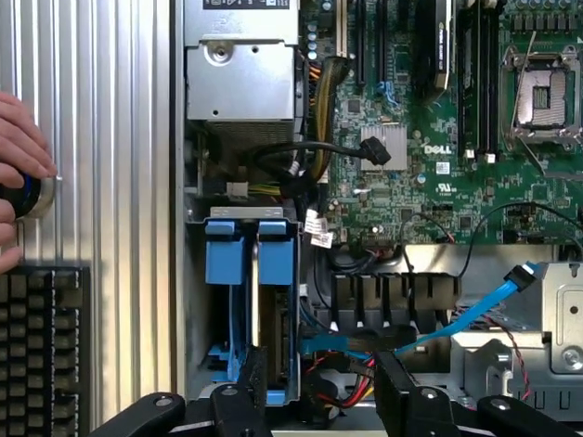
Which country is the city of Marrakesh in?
Morocco
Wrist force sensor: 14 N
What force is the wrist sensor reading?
14 N
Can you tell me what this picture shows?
It shows the inside of an open Dell computer from above, with a green circuit board, cables and blue plastic parts, next to a keyboard and a person's hand on a ridged metal surface.
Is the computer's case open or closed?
Open, with its insides showing
How much distance separates the camera from the spot at 85,282, in m?
0.372
Is the spot at 453,238 more in the foreground than the point seen at 278,315? Answer yes or no.
no
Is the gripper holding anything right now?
No, the black gripper fingers at the bottom don't appear to be holding anything.
